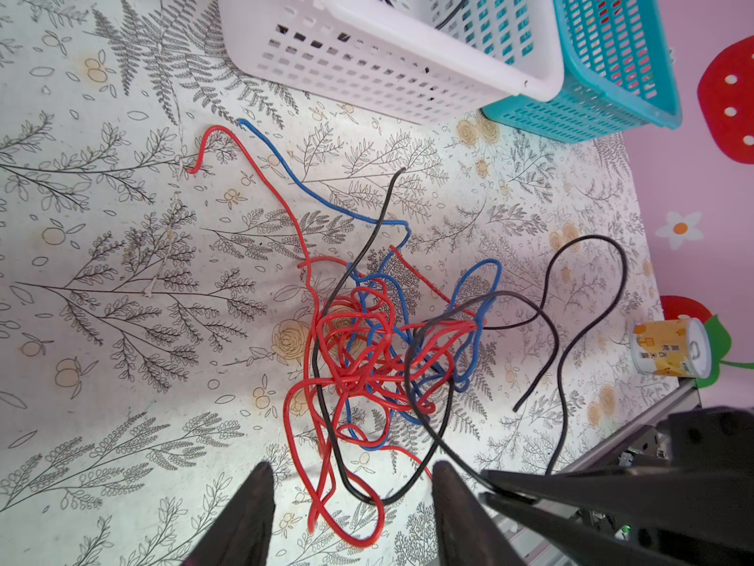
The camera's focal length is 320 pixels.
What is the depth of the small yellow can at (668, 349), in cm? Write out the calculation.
Physical size ≈ 7.1 cm
Endpoints: (667, 375), (670, 320)
Apparent size = √((670 - 667)² + (375 - 320)²) = 55 px
Depth = focal length × physical size / apparent size = 320 × 7.1 / 55 = 41.3 cm
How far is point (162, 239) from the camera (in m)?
0.190
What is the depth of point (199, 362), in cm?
19.1
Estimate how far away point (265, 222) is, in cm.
22.2
